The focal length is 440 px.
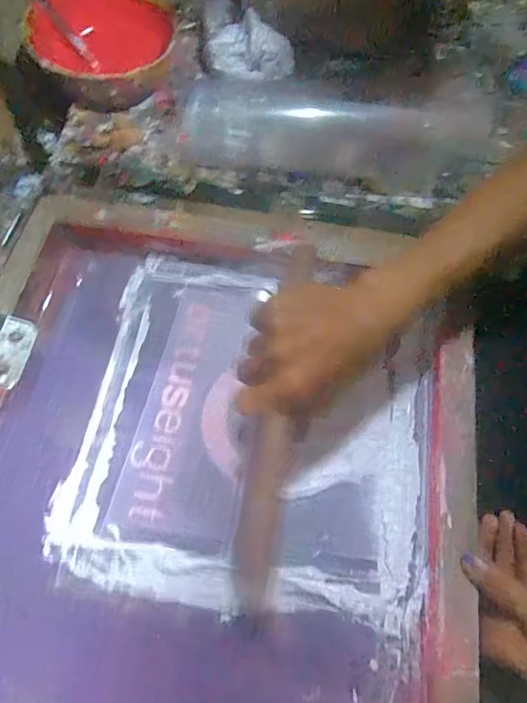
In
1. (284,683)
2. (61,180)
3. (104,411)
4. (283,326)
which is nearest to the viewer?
(283,326)

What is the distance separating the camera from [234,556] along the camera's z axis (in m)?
0.403

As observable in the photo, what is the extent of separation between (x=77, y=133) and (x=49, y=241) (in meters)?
0.183

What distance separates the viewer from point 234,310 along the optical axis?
0.465 meters

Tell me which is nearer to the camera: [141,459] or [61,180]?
[141,459]

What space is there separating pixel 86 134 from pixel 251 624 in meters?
0.555

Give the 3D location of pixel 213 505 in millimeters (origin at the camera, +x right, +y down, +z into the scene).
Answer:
(-41, 129, 415)

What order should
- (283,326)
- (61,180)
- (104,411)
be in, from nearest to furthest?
1. (283,326)
2. (104,411)
3. (61,180)

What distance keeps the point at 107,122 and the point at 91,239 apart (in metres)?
0.189

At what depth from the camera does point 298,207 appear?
508 millimetres

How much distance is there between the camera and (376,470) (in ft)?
1.359

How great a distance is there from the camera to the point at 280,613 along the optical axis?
390 millimetres

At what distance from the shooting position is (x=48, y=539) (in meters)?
0.418

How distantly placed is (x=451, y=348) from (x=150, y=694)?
0.364 metres

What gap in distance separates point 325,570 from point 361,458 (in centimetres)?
9.3

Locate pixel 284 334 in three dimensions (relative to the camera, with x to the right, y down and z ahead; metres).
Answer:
(0.016, -0.014, 0.316)

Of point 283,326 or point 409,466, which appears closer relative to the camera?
point 283,326

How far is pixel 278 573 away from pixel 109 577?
139mm

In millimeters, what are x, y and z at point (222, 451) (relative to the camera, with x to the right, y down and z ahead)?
(-35, 86, 426)

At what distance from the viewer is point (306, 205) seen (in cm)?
50.8

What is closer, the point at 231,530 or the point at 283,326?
the point at 283,326

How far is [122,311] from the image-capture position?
474 mm

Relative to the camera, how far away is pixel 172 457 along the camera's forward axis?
1.407 feet
